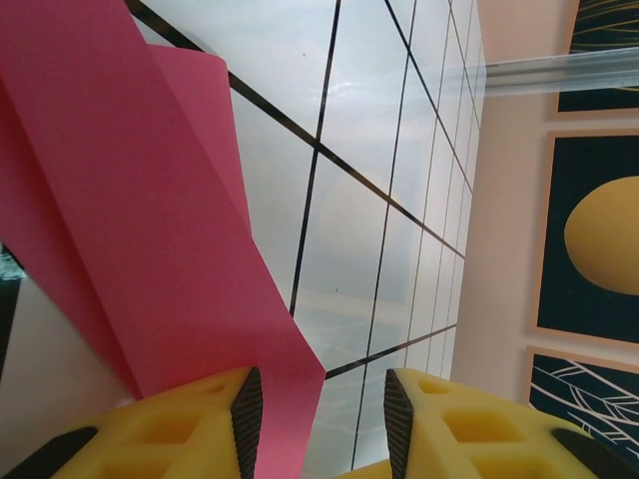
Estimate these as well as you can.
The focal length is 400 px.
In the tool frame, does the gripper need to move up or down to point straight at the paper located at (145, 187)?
up
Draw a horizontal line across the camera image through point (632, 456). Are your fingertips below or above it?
above
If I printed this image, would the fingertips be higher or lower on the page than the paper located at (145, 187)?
lower
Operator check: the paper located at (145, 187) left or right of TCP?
left
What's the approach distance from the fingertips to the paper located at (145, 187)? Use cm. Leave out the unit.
1.3
